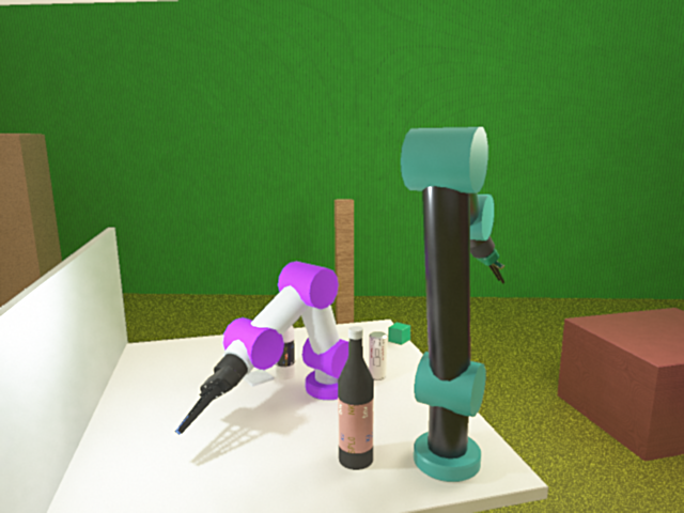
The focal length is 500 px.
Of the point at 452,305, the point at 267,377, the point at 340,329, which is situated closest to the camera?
the point at 452,305

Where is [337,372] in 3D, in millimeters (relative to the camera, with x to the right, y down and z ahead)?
(-13, 306, 1313)

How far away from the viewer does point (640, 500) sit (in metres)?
1.930

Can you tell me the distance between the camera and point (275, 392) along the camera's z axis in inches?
53.90

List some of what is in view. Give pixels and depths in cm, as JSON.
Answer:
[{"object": "can", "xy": [377, 355], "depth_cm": 141.2}, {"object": "bottle", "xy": [356, 406], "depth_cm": 101.0}, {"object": "tile", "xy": [258, 377], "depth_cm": 143.6}, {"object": "block", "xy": [399, 333], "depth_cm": 167.4}]

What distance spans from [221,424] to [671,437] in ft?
6.594

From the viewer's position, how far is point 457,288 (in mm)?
902

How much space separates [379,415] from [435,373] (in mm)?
323

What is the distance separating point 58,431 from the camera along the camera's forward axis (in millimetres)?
1014

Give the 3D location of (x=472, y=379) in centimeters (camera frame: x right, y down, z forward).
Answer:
(25.3, 23.9, 96.1)

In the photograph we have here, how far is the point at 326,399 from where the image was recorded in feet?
4.335

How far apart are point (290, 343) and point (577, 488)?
1.413 m

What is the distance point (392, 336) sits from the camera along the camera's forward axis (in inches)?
66.64

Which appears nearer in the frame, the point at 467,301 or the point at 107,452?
the point at 467,301

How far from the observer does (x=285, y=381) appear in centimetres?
143.6

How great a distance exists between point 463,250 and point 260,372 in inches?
32.44

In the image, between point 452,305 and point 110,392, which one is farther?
point 110,392

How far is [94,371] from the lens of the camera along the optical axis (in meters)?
1.300
